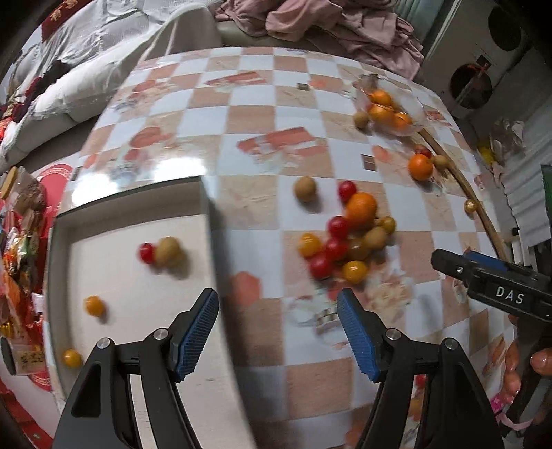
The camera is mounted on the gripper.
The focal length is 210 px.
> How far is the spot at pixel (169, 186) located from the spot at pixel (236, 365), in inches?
Roughly 6.9 inches in a straight line.
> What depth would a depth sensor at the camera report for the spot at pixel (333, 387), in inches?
Depth: 6.3 inches.
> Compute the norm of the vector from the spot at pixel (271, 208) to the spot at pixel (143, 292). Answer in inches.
It's about 6.0 inches.
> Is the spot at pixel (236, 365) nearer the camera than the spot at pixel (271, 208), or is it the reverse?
The spot at pixel (236, 365), it seems.
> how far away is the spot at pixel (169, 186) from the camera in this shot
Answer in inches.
It's 7.1 inches away.
